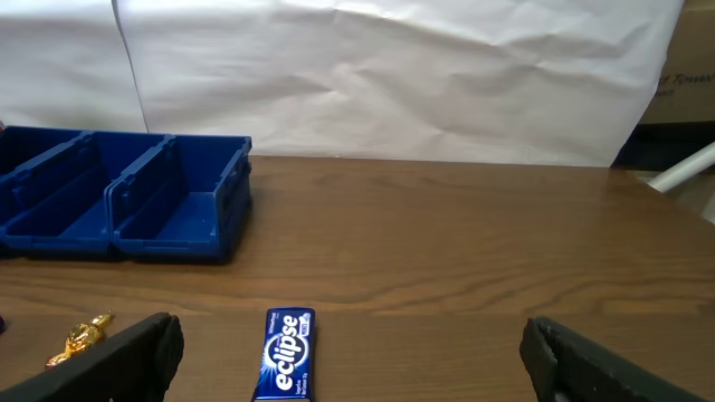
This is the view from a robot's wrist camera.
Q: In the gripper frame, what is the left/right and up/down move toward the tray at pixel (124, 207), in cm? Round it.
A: To center the tray at pixel (124, 207) on the tool axis, the gripper moves 23 centimetres to the left and 9 centimetres down.
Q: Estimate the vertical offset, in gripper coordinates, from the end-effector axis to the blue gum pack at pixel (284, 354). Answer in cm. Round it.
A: Move the gripper 14 centimetres down.
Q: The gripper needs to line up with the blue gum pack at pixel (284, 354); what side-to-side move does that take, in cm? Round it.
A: Close to 5 centimetres to the left.
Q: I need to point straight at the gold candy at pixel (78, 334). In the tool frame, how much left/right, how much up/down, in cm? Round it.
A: You'd move 21 centimetres to the left and 14 centimetres down.
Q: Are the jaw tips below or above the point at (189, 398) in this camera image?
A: The jaw tips appear above the point at (189, 398) in the camera image.
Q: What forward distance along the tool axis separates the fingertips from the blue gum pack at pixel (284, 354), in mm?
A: It's 104 millimetres.
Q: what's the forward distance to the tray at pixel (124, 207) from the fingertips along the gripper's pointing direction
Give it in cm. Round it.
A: About 23 centimetres along the axis.
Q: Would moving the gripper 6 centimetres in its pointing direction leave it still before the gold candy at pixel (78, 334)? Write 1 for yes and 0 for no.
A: 1
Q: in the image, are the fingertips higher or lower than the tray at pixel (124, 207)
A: The fingertips are lower in the image.
